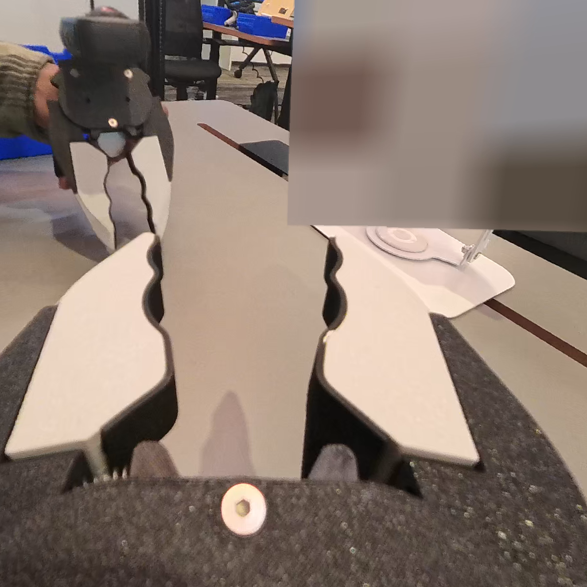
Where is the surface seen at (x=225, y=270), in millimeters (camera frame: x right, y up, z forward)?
(-70, 25, 346)

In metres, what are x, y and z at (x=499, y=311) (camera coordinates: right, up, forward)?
(0.203, -0.014, 0.399)

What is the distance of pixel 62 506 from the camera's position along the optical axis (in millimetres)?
48

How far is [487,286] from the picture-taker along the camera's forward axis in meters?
0.422

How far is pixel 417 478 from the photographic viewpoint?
0.207 feet

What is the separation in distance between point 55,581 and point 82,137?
12.03 inches

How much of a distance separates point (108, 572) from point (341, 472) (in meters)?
0.035

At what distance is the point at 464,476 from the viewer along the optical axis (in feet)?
0.213

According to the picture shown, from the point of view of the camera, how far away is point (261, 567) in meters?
0.047

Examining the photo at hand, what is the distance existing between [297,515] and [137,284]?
6.8cm

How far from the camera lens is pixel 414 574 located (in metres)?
0.049

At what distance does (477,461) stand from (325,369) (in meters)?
0.029

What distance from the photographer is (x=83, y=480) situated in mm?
60

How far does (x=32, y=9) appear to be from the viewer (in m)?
3.395

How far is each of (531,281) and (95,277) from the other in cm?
49.4

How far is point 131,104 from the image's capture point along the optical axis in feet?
0.875

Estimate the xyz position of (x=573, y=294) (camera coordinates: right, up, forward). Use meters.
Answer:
(0.313, 0.004, 0.459)
